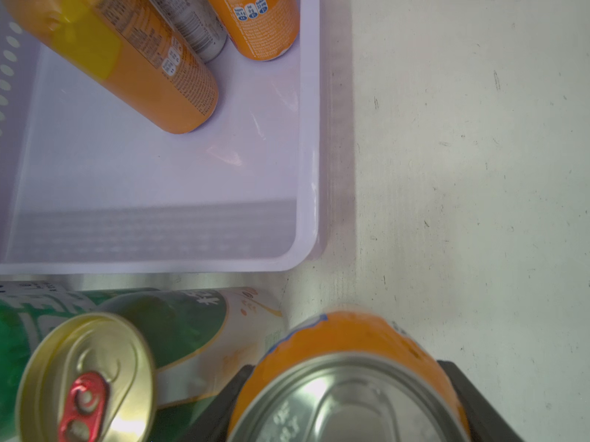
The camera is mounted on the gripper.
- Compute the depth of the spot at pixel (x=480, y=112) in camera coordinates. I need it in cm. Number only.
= 18.1
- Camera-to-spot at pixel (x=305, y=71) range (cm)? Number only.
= 13.5
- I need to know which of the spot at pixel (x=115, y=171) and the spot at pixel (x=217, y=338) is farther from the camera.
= spot at pixel (x=115, y=171)
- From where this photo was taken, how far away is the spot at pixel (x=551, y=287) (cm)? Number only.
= 14.6
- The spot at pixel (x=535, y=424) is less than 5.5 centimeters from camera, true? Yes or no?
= no
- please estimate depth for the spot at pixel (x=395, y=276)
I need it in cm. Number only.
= 17.7
